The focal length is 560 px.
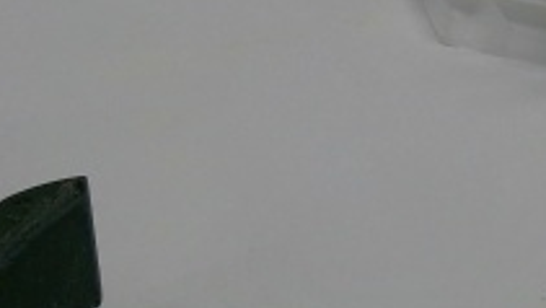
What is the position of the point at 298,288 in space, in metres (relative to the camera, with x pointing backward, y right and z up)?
(-0.181, 0.009, -0.043)

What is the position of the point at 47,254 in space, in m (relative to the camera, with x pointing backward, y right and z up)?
(-0.073, -0.028, -0.013)

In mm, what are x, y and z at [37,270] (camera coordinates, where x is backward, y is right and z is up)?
(-71, -29, -14)

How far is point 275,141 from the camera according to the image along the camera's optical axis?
0.246 meters

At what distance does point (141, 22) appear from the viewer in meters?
0.320

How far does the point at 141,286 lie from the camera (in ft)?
0.566

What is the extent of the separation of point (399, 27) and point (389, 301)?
0.247 m

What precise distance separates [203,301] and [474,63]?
260 millimetres

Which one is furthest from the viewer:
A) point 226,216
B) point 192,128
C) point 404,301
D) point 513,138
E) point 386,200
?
point 513,138

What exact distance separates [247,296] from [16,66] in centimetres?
16.2

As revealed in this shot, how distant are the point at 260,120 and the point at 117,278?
10.7cm

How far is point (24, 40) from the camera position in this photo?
11.10 inches

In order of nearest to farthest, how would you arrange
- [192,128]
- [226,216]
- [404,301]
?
[404,301] → [226,216] → [192,128]

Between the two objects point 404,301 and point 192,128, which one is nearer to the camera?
point 404,301

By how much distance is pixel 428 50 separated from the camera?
1.169ft

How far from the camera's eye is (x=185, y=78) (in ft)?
0.908

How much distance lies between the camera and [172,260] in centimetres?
18.3

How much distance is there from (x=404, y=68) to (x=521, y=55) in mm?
104

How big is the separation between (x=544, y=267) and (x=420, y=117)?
103 millimetres

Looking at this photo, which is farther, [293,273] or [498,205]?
[498,205]

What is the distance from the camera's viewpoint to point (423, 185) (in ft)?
0.776

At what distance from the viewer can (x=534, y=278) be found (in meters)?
0.201

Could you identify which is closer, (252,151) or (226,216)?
(226,216)
